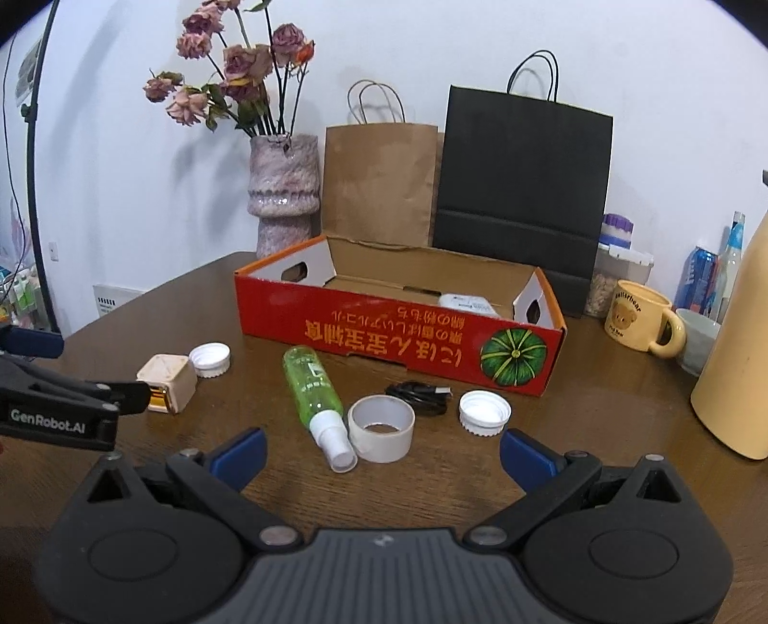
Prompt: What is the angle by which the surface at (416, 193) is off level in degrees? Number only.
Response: 80

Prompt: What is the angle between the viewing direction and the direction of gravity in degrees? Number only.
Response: 67

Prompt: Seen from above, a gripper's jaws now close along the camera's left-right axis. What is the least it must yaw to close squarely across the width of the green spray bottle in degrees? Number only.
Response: 27

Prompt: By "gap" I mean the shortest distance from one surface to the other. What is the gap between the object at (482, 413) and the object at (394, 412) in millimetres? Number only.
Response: 44

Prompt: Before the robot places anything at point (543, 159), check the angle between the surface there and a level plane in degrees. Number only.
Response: 88

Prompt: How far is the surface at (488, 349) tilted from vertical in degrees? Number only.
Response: 2

